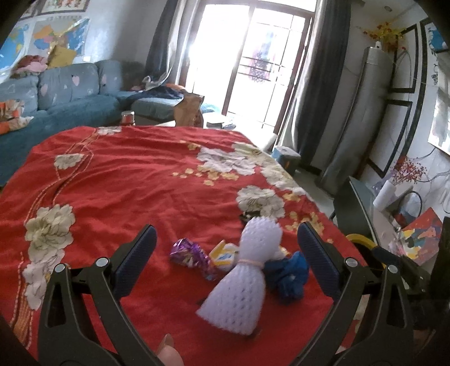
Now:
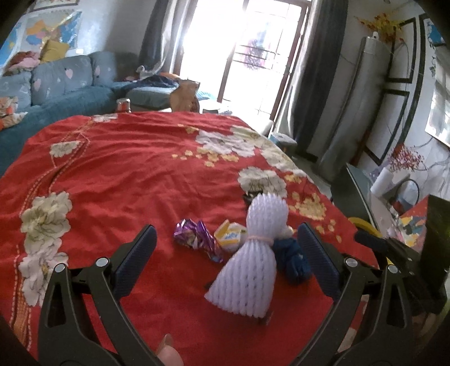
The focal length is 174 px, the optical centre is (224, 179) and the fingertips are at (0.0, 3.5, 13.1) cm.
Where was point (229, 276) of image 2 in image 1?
[219, 296]
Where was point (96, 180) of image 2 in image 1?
[98, 196]
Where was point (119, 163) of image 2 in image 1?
[121, 179]
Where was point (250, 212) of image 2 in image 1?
[243, 236]
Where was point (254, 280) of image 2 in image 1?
[242, 300]
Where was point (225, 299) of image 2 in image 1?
[215, 317]
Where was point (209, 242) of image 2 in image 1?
[203, 262]
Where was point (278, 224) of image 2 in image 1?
[270, 248]
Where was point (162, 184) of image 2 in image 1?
[162, 202]
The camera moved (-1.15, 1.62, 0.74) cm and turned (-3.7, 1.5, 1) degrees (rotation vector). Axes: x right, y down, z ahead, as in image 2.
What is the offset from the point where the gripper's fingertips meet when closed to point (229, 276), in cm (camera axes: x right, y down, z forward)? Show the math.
Match in image 1: (219, 296)
Lens distortion: too large to triangulate
Depth ≈ 14.5 cm
Right of the camera ≈ 0.4 cm
Down from the camera ≈ 9.1 cm
From the fingertips = (right, down, depth) − fingertips = (0.4, 9.1, 14.5) − (0.0, 3.5, 13.1) = (0.4, 5.6, 1.4) cm
Is that point where the fingertips would close? no
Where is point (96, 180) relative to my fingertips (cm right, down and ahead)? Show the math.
Match in image 1: (98, 196)
Lens distortion: too large to triangulate
Depth ≈ 24.7 cm
Right of the camera ≈ -22.8 cm
Down from the camera ≈ 0.3 cm
From the fingertips = (right, down, depth) − fingertips = (-22.8, 0.3, 24.7) − (0.0, 3.5, 13.1) = (-22.8, -3.2, 11.6) cm
Is that point where the fingertips would close? no
